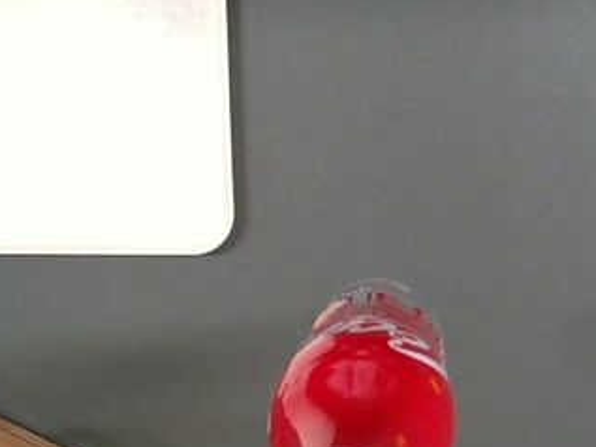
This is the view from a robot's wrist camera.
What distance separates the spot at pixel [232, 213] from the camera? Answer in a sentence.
I'd estimate 60.5 centimetres.

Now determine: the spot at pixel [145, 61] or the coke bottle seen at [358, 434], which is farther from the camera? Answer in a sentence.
It would be the spot at pixel [145, 61].

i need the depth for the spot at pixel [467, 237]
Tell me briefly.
Roughly 58.4 centimetres.

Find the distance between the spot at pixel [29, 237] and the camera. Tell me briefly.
63.3 centimetres, roughly.

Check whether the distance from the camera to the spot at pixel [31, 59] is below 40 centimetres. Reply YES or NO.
NO

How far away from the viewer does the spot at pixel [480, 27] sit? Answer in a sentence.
The camera is 56.2 centimetres from the spot at pixel [480, 27].

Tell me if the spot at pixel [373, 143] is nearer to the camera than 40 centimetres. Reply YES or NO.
NO

